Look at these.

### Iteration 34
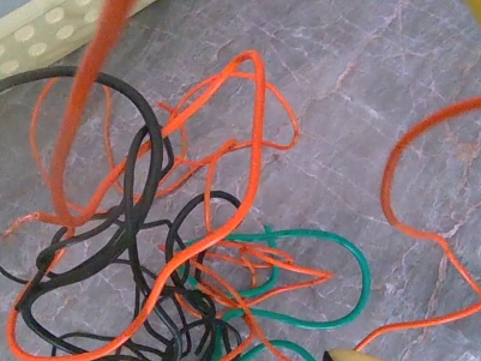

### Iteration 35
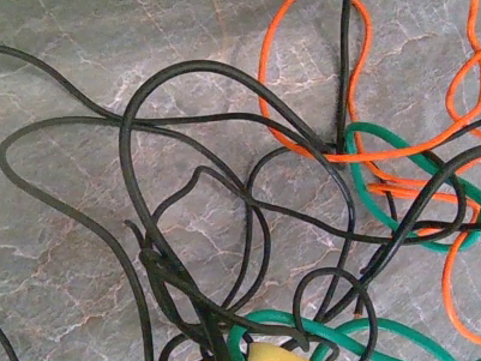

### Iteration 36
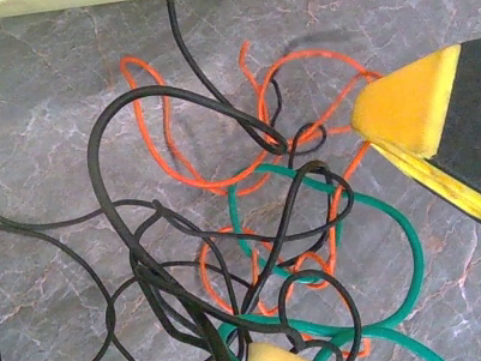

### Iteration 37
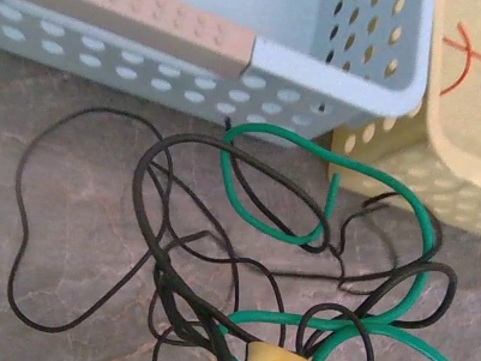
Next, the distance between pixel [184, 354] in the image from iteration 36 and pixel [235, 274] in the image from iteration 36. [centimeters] 4 centimeters
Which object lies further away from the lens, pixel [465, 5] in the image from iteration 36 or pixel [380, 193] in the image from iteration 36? pixel [465, 5] in the image from iteration 36
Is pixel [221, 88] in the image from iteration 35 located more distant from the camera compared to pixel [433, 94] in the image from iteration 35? no
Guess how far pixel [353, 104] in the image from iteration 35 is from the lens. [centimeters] 16 centimeters
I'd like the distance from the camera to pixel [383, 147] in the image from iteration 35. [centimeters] 17 centimeters
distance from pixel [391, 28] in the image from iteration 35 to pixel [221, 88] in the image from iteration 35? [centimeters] 7 centimeters
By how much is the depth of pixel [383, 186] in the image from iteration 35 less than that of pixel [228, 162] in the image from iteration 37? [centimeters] 6 centimeters
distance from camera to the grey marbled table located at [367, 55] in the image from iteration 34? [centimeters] 24 centimeters
